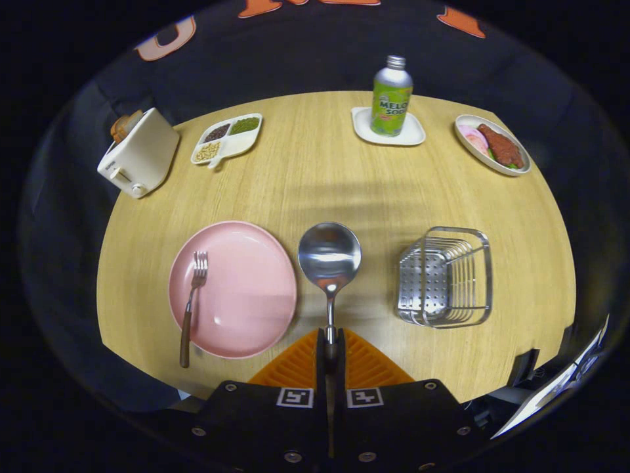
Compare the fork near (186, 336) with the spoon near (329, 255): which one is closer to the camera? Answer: spoon
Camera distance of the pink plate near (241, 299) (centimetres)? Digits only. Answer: 27.7
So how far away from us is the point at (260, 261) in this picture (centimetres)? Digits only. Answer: 29.1
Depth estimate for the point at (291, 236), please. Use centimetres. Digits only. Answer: 30.8
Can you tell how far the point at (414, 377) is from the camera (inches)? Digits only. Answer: 8.0
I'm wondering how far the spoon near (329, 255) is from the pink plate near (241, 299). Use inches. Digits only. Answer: 7.5
